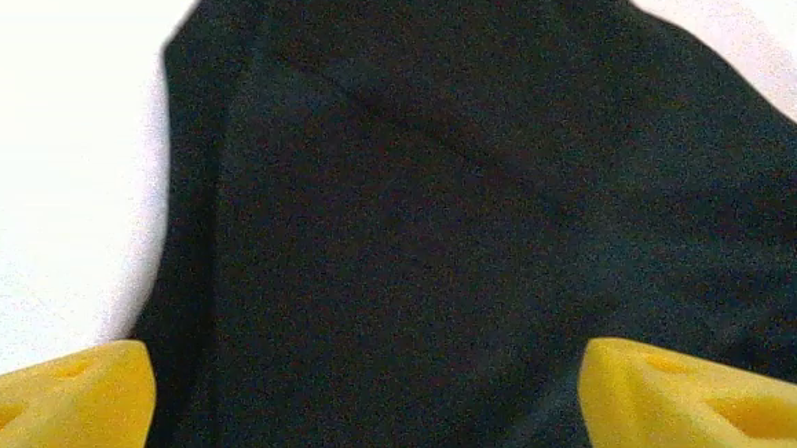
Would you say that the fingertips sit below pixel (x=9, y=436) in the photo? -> no
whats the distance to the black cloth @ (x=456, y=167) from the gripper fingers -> 10.9 centimeters
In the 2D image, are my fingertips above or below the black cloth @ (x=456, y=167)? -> below
